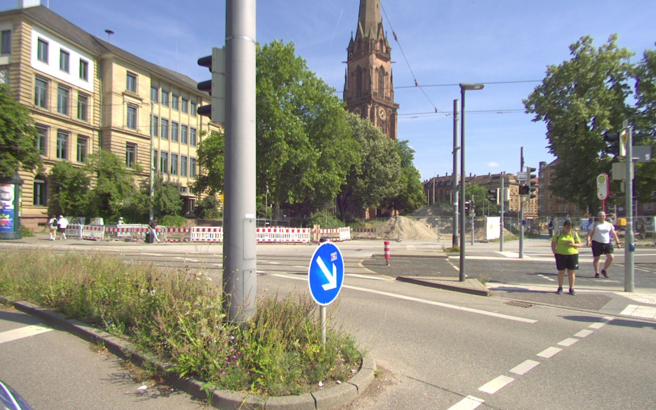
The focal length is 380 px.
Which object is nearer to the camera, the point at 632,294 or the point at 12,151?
the point at 632,294

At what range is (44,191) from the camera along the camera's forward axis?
122 ft

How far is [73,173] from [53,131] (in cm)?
525

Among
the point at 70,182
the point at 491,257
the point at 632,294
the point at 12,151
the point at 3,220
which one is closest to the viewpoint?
the point at 632,294

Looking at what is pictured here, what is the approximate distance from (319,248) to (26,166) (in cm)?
3515

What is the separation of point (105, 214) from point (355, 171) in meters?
29.7

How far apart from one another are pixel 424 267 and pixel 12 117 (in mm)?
30857

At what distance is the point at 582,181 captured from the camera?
41.6 meters

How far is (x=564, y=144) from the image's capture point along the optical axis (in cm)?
3927

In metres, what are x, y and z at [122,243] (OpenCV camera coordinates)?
(-13.98, 2.58, 25.80)

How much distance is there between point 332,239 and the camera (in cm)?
362

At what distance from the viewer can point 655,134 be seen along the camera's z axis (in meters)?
38.4

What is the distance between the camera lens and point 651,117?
40279mm

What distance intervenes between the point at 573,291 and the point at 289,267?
7.90m

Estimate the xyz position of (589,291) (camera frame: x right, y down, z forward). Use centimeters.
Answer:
(548, 177, 815)

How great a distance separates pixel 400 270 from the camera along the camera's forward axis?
39.1 ft

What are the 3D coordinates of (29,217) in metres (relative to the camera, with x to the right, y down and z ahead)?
(-27.32, 1.13, 34.61)

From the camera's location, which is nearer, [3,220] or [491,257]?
[491,257]

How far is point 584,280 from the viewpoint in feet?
34.3

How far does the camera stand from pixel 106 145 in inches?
1687

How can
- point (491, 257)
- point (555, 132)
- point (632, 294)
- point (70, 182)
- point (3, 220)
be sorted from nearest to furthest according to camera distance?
point (632, 294), point (491, 257), point (3, 220), point (70, 182), point (555, 132)

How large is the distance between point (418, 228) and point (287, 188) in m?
18.5

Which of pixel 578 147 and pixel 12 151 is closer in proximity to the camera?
pixel 12 151
